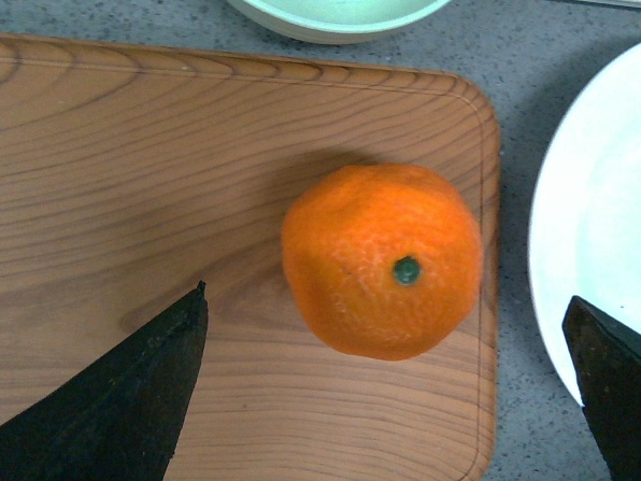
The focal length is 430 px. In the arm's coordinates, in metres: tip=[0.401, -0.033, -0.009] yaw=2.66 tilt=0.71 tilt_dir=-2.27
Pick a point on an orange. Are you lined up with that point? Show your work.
Orange: at (381, 260)
Going straight down, the gripper lands at: (358, 305)
Gap right in the image: about 0.006 m
Gap up in the image: about 0.014 m
Image right, in the arm's axes = (cos(yaw), sin(yaw)) = (cos(2.66), sin(2.66)) = (-0.886, 0.463)
Image up, in the arm's axes = (-sin(yaw), cos(yaw)) = (-0.463, -0.886)
Move = gap right * image right + gap up * image up = 0.006 * (-0.886, 0.463) + 0.014 * (-0.463, -0.886) = (-0.012, -0.010) m
New position = tip + move = (0.401, -0.033) + (-0.012, -0.010) = (0.389, -0.043) m
Distance to move = sqrt((-0.012)^2 + (-0.010)^2) = 0.016 m
Lined up (within 0.02 m)? 0.016 < 0.02, so yes
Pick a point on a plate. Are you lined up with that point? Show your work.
Plate: at (625, 202)
Going straight down, the gripper lands at: (358, 305)
Gap right in the image: about 0.168 m
Gap up in the image: about 0.058 m
Image right, in the arm's axes = (cos(yaw), sin(yaw)) = (cos(2.66), sin(2.66)) = (-0.886, 0.463)
Image up, in the arm's axes = (-sin(yaw), cos(yaw)) = (-0.463, -0.886)
Move = gap right * image right + gap up * image up = 0.168 * (-0.886, 0.463) + 0.058 * (-0.463, -0.886) = (-0.176, 0.026) m
New position = tip + move = (0.401, -0.033) + (-0.176, 0.026) = (0.225, -0.007) m
Distance to move = sqrt((-0.176)^2 + 0.026^2) = 0.178 m
Lined up (within 0.02 m)? 0.178 >= 0.02, so no
